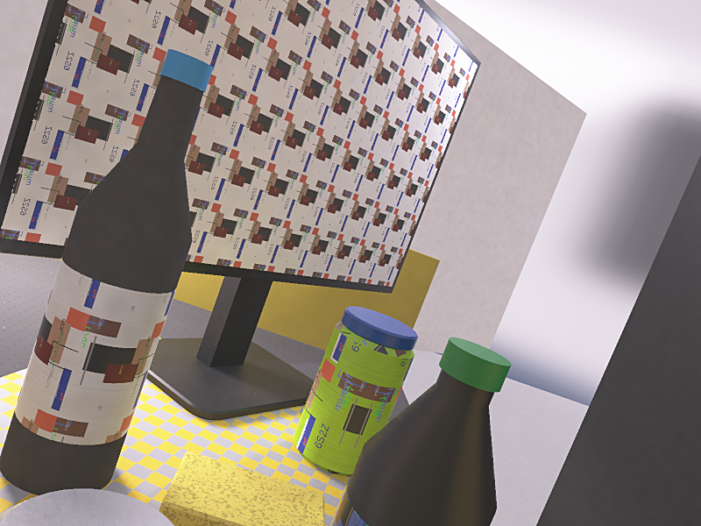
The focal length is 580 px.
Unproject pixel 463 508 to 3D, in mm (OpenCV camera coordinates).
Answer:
(48, 104, 247)

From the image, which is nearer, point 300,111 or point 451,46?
point 300,111

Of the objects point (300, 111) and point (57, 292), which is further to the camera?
point (300, 111)

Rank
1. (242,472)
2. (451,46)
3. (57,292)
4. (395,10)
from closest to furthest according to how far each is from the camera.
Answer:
(57,292)
(242,472)
(395,10)
(451,46)

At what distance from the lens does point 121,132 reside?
47.1cm

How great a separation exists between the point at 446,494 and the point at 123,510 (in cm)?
13.1

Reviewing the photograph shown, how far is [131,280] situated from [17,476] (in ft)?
0.498

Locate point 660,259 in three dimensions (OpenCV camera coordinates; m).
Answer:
(0.509, -0.006, 0.961)

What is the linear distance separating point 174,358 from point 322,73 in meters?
0.355

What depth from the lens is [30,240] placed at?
445 mm

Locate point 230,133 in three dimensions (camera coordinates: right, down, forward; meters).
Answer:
(-0.114, -0.124, 0.559)

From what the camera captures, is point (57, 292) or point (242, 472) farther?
point (242, 472)

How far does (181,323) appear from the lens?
2.685 feet

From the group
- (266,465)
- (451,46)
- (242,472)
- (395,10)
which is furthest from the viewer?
(451,46)

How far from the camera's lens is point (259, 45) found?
1.796 feet

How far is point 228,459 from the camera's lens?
1.681 feet

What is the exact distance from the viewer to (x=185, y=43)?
0.486 m

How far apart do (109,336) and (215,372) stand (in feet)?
0.989

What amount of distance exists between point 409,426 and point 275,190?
1.371 feet

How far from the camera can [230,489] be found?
42.2 centimetres

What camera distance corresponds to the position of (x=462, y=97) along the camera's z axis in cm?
87.9

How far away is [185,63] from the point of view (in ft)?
1.214

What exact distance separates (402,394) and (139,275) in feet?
1.885
